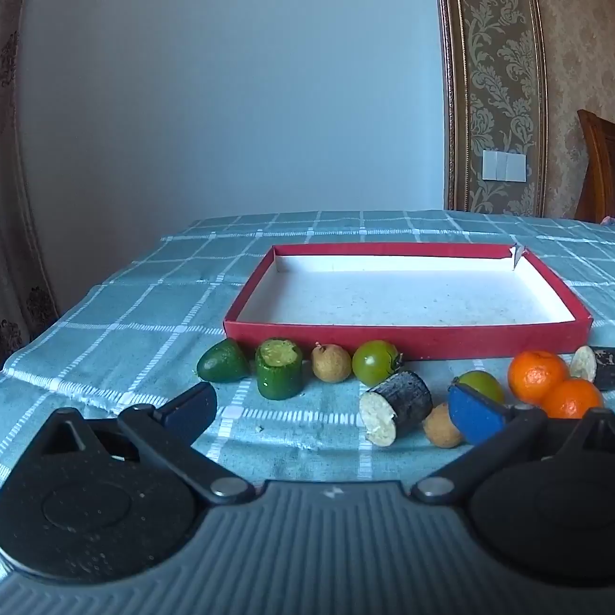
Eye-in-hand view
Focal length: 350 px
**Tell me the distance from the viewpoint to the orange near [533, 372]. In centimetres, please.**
20.1 centimetres

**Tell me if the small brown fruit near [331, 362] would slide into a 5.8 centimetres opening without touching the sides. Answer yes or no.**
Yes

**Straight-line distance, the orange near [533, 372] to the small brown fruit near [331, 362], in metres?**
0.139 metres

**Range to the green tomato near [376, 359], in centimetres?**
23.0 centimetres

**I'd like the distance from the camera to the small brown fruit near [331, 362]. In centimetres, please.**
24.2 centimetres

